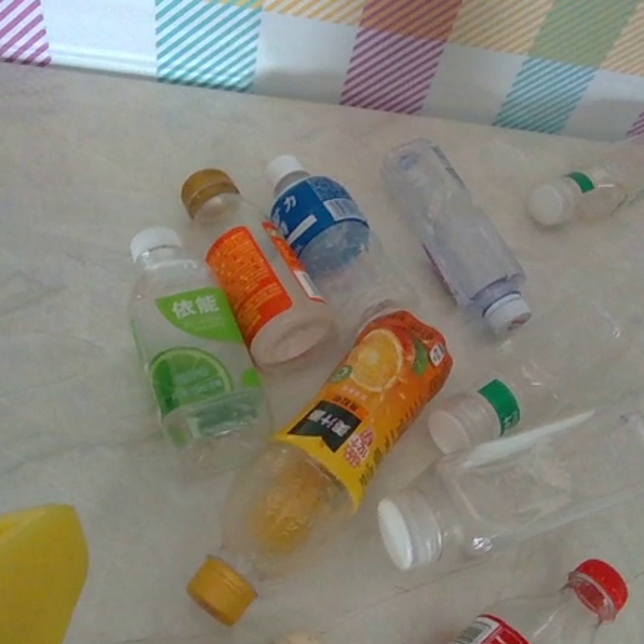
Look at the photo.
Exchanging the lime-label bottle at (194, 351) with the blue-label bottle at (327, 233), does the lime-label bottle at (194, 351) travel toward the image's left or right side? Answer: Right.
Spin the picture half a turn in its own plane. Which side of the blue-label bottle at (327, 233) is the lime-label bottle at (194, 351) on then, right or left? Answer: Right.
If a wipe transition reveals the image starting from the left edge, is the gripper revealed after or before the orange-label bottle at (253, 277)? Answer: After.
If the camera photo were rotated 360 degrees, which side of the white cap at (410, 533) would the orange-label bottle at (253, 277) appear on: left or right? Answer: Left.
